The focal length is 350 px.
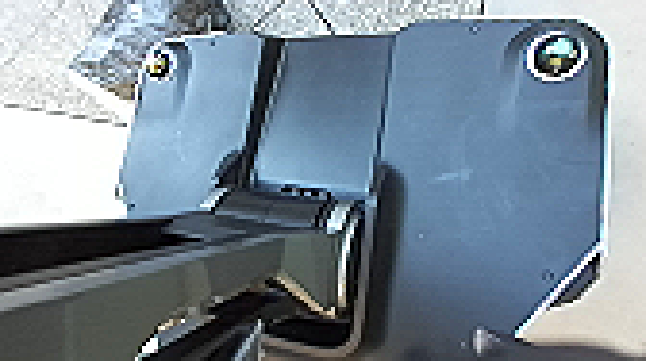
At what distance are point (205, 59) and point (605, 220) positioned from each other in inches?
21.55

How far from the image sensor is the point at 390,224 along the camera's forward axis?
396 millimetres

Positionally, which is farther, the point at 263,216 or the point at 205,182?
the point at 205,182

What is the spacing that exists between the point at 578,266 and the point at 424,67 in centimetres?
26.9

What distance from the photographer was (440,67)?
41.2cm

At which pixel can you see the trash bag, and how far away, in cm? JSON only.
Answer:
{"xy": [117, 48], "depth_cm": 67.1}

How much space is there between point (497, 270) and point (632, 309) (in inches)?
14.80

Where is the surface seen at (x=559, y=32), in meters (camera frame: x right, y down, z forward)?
(0.254, -0.159, 0.369)

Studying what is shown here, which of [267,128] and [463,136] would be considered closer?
[463,136]

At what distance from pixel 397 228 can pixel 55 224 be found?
1.015 feet

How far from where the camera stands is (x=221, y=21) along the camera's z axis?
2.591ft

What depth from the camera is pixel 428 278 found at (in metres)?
0.38

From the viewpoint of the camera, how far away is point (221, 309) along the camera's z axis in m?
0.25

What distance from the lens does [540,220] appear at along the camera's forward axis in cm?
35.9

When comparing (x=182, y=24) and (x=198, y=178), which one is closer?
(x=198, y=178)

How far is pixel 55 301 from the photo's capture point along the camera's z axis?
0.378 ft

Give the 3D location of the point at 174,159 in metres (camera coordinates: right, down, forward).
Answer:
(-0.222, -0.032, 0.525)

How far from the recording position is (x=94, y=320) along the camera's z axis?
128 millimetres
